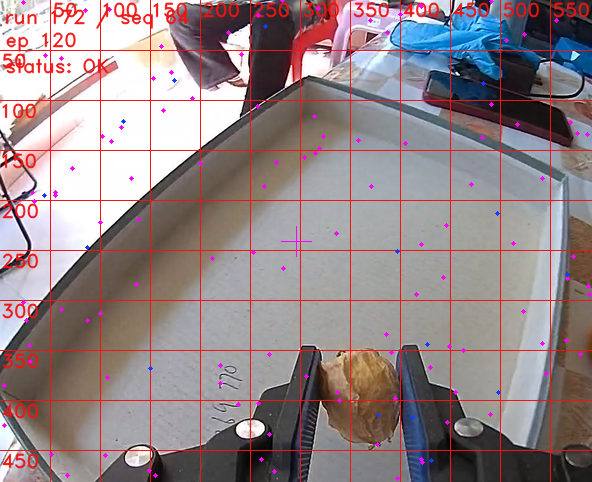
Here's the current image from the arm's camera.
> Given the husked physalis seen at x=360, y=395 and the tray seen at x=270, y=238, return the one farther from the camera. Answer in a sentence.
The tray is deeper.
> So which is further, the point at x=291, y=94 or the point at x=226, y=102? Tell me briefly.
The point at x=226, y=102, I'd say.
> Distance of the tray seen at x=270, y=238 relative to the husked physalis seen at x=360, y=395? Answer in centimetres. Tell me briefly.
~12.3 cm
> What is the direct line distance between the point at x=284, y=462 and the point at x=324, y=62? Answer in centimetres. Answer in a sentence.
The distance is about 182.4 cm.
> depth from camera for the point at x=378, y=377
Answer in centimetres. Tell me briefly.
Depth: 10.0 cm.
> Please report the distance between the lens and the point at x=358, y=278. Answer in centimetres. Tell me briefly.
Estimated at 18.8 cm.
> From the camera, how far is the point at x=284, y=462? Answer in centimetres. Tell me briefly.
Somewhere near 7.0 cm.
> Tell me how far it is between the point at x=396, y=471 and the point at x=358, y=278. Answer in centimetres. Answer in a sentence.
I'd say 9.7 cm.
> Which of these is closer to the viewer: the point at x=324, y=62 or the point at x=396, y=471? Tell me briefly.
The point at x=396, y=471, by the look of it.
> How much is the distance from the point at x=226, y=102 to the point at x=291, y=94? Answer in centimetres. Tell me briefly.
Around 130.2 cm.
